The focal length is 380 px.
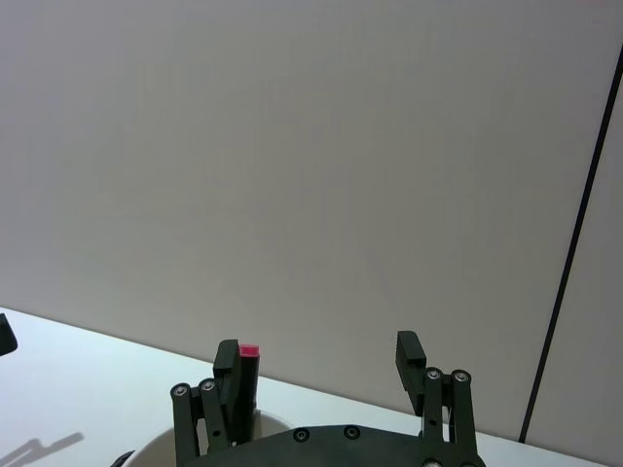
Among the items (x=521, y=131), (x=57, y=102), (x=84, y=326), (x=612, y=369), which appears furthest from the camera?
(x=84, y=326)

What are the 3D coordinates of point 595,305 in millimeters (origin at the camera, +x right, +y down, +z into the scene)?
(202, 51, 268)

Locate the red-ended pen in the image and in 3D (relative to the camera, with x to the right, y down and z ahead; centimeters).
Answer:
[248, 374], at (-2.8, 6.4, 17.5)

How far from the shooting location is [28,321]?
18.67 inches

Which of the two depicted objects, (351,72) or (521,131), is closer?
(521,131)

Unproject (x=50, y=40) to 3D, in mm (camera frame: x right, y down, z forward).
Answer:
(-248, -186, 364)

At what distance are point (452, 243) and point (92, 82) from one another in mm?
357

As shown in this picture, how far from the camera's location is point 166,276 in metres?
0.408

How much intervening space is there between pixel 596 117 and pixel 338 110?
0.167 meters

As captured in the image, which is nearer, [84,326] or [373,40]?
[373,40]

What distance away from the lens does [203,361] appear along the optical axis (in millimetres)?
429

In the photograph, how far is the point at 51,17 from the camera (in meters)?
0.356

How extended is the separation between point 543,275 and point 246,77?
0.271 metres

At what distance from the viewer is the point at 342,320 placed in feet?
1.136

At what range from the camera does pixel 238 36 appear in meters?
0.300

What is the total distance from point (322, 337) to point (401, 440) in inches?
10.39

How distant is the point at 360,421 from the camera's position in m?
0.346

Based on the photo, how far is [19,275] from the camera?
0.496m
